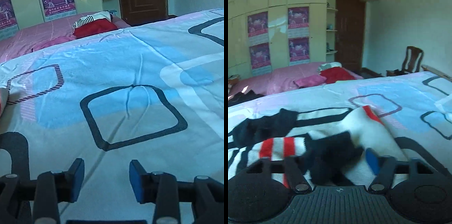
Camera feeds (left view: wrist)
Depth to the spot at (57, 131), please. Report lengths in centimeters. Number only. 23.6
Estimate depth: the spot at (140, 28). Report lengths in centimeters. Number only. 47.5
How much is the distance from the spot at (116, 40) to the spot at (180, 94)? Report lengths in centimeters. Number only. 22.9
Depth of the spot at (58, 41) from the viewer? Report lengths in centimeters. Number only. 113.5
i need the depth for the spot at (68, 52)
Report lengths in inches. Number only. 16.6
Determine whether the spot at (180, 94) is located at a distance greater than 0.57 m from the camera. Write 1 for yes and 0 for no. 0
